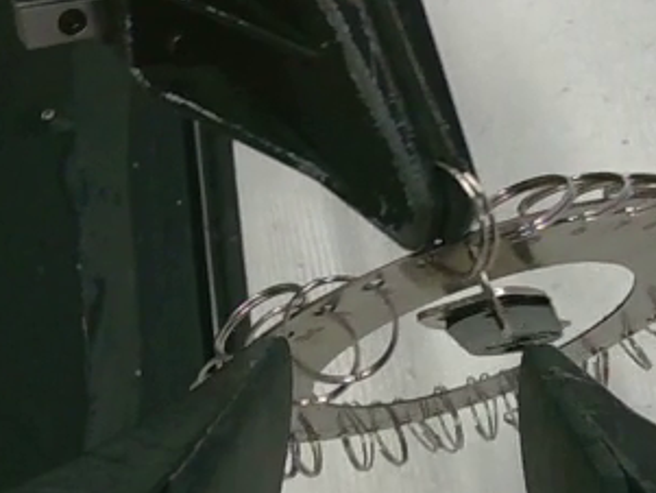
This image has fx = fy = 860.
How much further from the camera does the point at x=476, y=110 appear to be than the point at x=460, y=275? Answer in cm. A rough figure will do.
approx. 27 cm
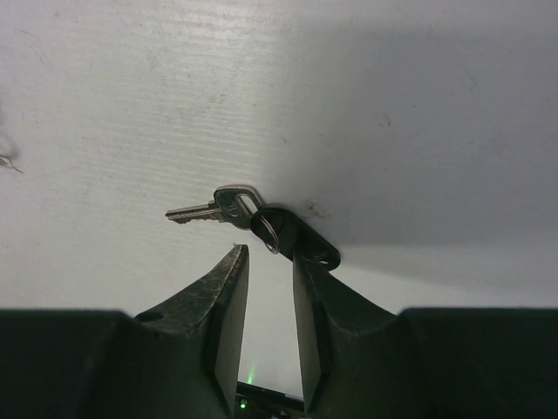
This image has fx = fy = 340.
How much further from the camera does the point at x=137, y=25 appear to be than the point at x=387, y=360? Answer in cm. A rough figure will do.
approx. 6 cm
